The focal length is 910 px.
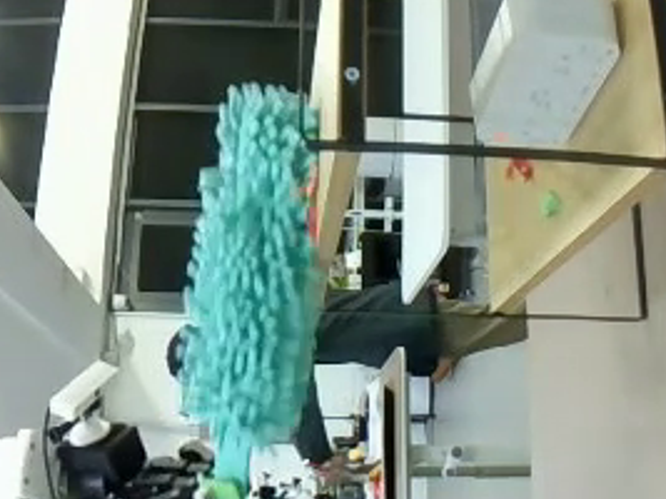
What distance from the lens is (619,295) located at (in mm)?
999

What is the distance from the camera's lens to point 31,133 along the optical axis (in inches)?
224.61

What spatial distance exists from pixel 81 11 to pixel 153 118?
892 millimetres

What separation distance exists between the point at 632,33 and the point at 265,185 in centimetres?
25.9

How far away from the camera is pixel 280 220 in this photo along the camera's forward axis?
620mm

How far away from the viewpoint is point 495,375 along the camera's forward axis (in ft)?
11.856

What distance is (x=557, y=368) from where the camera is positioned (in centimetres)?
125.3

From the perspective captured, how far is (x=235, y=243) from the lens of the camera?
2.058ft

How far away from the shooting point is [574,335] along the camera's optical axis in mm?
1175

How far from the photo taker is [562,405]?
47.40 inches

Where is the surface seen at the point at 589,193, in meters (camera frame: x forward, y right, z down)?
(0.586, 0.169, -0.039)

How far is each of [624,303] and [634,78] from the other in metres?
0.518

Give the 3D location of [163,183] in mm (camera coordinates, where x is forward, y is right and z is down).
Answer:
(6160, -1163, -462)

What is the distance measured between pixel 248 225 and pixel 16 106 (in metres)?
5.550

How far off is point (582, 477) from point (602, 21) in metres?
0.718

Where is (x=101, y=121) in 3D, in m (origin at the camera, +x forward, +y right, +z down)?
(5.790, -1.515, -0.851)

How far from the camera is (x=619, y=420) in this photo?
0.991 meters
